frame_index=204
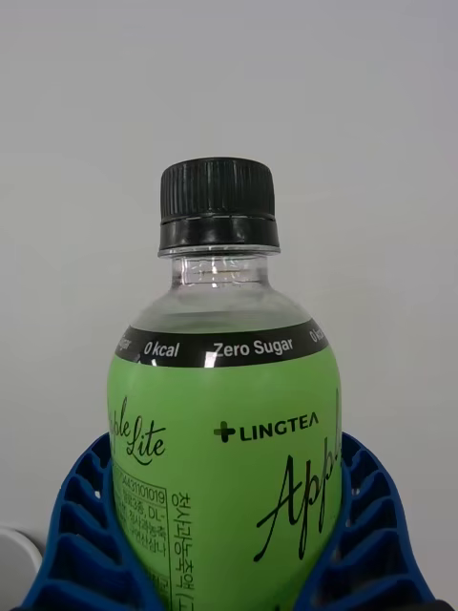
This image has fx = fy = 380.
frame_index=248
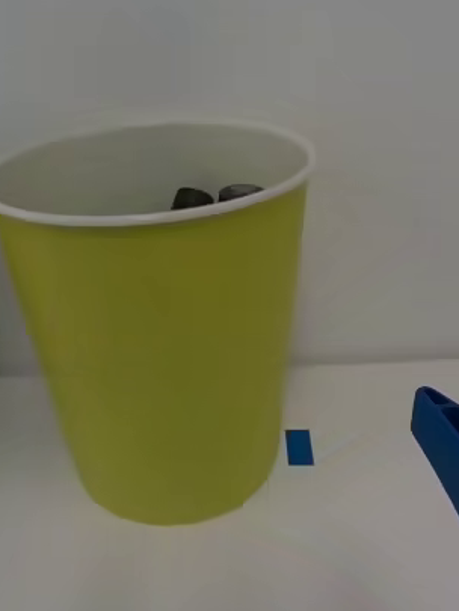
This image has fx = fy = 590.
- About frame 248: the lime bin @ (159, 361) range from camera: 325 mm
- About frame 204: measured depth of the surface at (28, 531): 275 mm
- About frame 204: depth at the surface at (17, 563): 271 mm
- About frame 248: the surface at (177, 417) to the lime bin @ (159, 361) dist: 44 mm
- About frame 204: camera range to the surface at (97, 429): 230 mm
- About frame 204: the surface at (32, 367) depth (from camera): 230 mm
